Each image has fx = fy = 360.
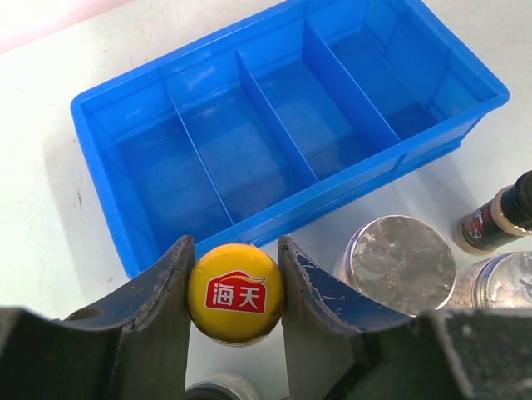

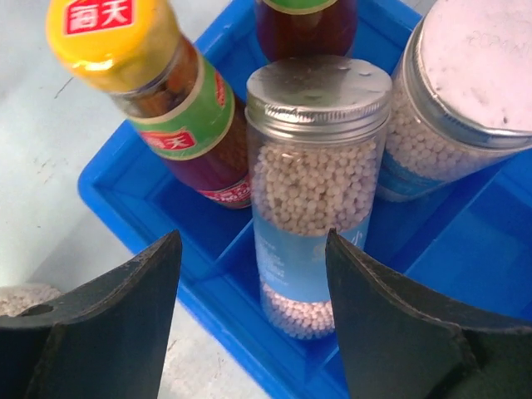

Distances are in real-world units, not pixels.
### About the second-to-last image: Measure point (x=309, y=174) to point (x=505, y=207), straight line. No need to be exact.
It comes to 149 mm.

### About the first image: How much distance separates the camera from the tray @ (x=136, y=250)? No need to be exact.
The camera is 284 mm from the tray @ (x=136, y=250).

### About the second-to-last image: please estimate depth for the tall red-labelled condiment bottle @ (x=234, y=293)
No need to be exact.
About 114 mm from the camera.

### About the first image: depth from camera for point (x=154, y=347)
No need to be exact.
It's roughly 67 mm from the lens.

